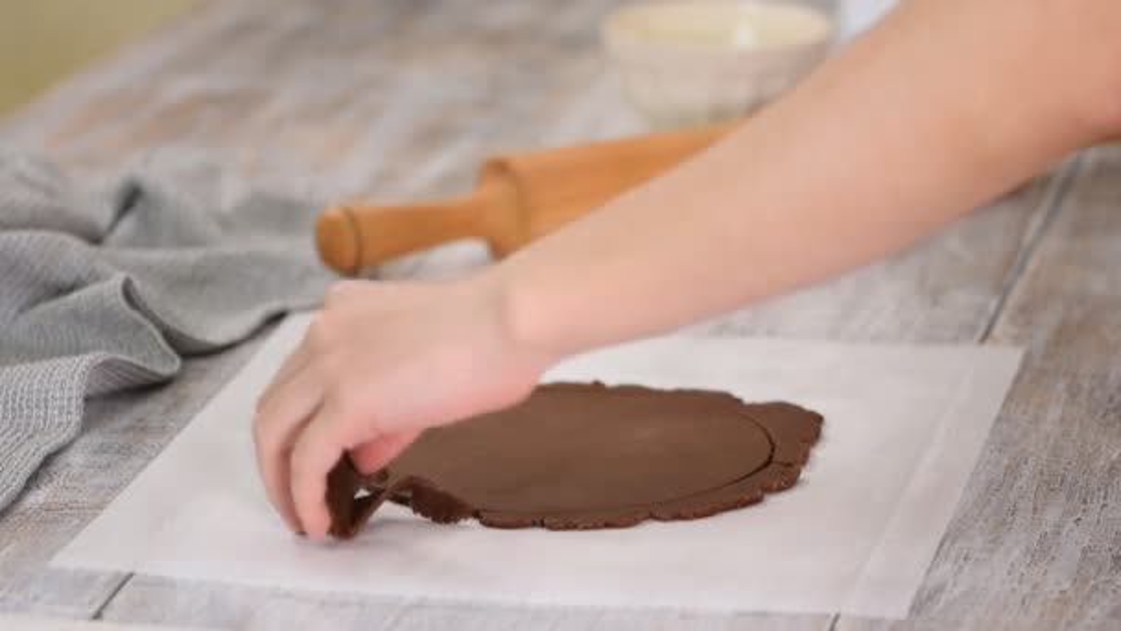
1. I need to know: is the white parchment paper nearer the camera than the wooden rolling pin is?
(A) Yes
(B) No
(A)
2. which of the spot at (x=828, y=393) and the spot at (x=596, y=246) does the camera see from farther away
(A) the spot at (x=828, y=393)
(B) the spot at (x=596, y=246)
(A)
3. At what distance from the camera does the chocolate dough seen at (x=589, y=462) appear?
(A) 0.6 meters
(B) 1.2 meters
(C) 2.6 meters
(B)
